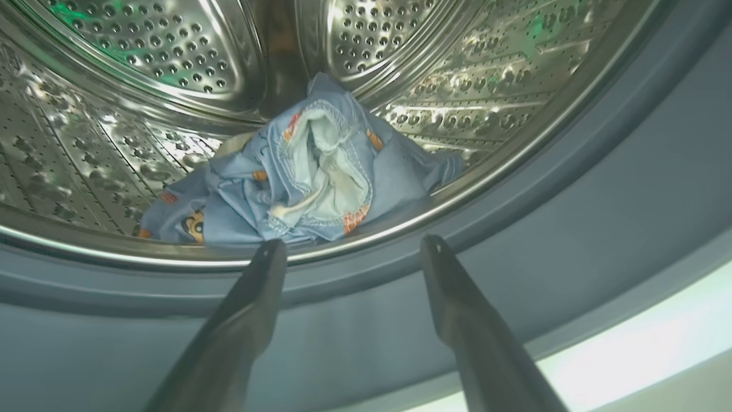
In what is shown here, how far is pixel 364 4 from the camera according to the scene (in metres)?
0.343

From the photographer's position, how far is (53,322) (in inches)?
5.07

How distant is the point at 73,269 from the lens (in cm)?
15.0

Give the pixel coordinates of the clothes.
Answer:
(307, 178)

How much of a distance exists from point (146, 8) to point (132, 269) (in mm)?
274

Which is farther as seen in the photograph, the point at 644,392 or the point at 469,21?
the point at 469,21

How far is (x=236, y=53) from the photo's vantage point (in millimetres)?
347

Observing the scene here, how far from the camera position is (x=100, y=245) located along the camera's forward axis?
0.157m

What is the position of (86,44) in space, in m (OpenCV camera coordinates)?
(-0.260, -0.149, 0.299)

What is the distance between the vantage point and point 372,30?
361 mm

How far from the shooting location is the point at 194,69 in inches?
13.55

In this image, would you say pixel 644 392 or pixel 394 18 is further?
pixel 394 18

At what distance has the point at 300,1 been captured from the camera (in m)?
0.330

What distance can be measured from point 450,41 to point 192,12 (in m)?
0.256

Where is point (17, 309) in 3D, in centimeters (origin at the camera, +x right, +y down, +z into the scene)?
(-13.4, 4.0, 12.8)

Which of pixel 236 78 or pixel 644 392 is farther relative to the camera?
pixel 236 78

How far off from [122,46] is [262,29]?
134mm

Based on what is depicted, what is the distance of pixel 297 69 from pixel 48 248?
29.2cm
